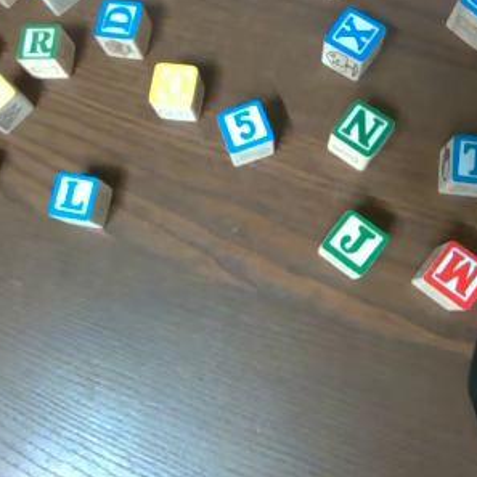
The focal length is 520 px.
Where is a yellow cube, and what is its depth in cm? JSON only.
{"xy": [175, 95], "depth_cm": 35.3}
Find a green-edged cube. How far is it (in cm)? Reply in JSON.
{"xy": [354, 244], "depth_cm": 31.3}
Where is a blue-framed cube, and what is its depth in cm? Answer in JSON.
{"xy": [474, 154], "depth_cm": 31.3}
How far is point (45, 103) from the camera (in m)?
0.401
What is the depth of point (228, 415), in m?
0.333
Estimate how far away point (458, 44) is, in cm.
36.1
